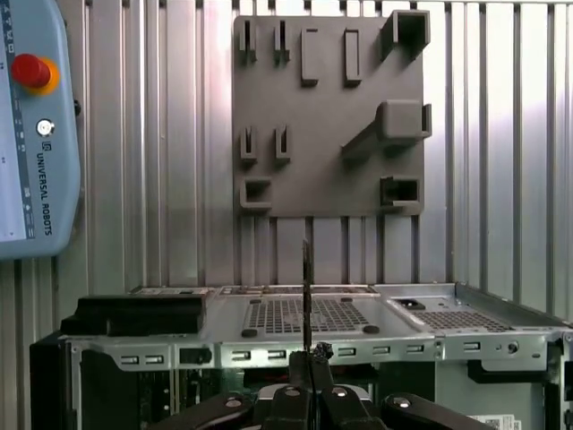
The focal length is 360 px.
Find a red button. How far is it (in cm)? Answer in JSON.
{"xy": [30, 72], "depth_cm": 31.9}
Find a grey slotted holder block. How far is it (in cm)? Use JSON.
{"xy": [313, 81], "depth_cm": 37.5}
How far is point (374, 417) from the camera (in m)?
0.10
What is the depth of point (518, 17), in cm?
39.9
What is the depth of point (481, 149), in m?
0.40
